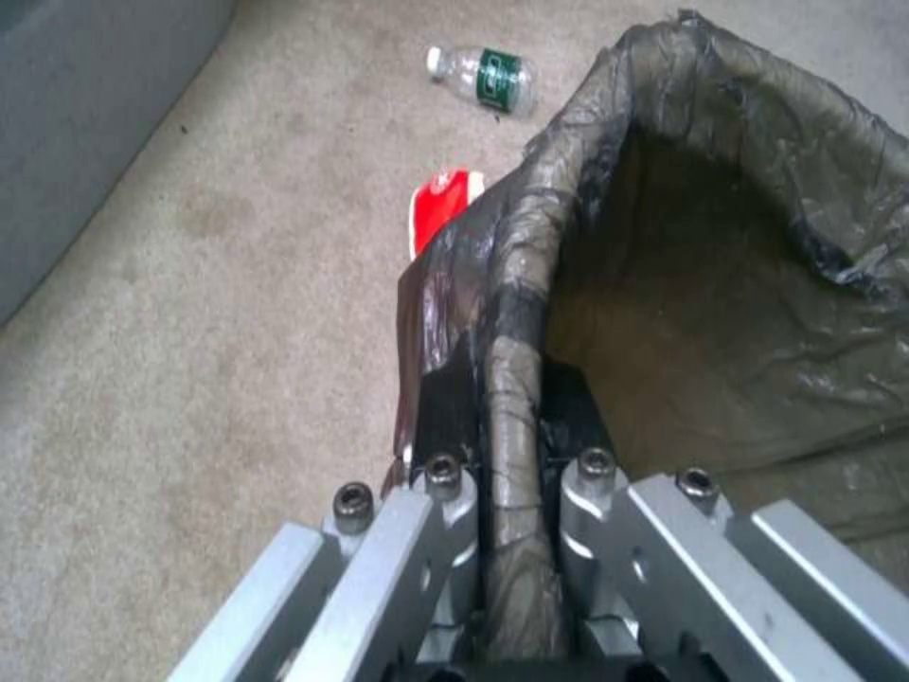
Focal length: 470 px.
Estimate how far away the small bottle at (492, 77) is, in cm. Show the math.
Actual span ≈ 18.0 cm
Edges: (427, 56), (535, 92)
Span in pixels = sqrt((535 - 427)^2 + (92 - 56)^2) = 114 px
Distance from the camera = focal length * actual span / span in pixels = 470 * 18.0 / 114 = 74.2 cm
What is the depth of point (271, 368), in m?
0.484
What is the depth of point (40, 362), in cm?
46.5
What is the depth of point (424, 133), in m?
0.691
